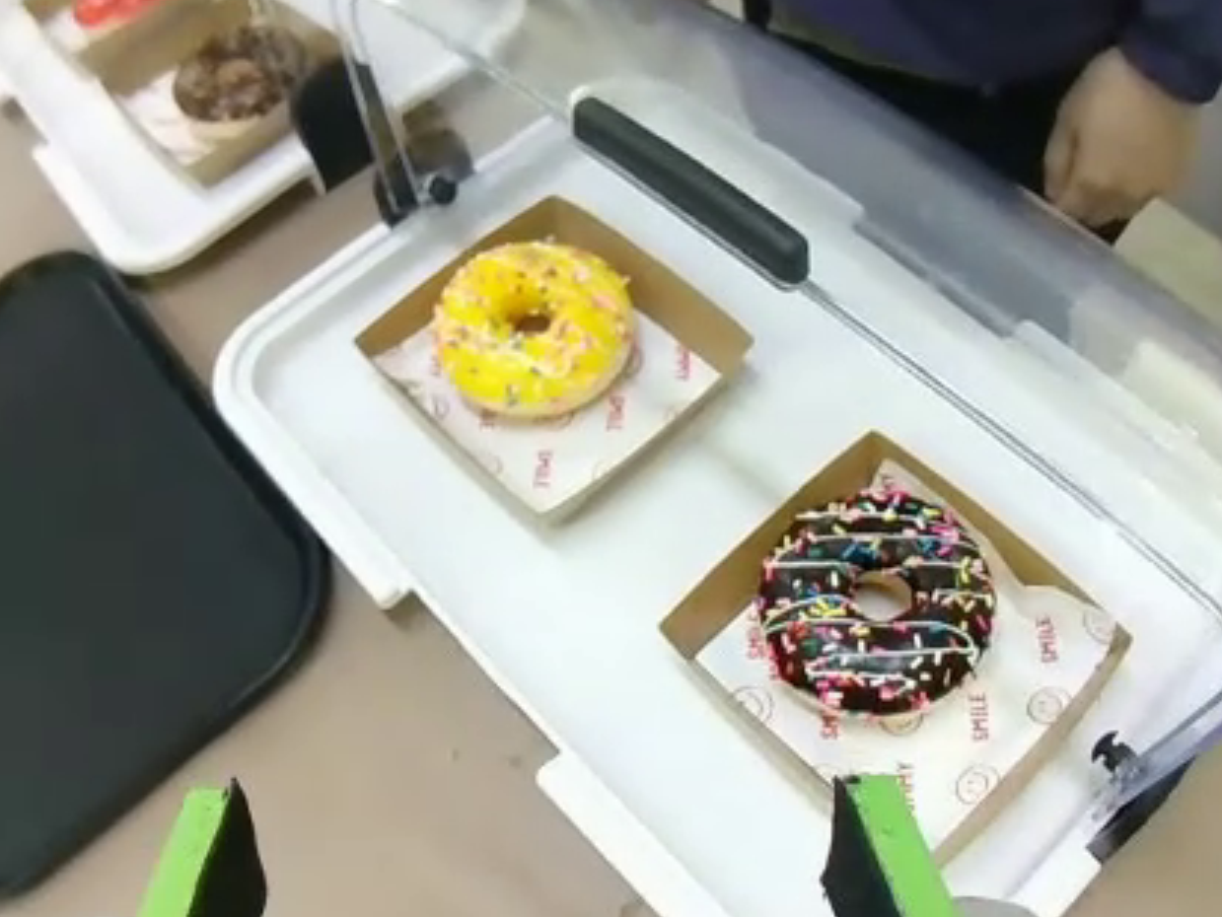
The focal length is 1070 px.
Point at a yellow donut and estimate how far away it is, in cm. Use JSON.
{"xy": [534, 323], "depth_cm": 51.3}
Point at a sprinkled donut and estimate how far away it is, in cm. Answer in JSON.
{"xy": [883, 539], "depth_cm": 41.0}
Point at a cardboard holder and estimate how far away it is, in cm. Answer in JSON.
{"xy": [723, 593], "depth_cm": 42.7}
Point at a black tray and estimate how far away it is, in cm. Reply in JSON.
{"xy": [54, 569], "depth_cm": 49.0}
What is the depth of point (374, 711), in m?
0.441
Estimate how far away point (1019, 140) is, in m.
0.694
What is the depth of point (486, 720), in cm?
43.4
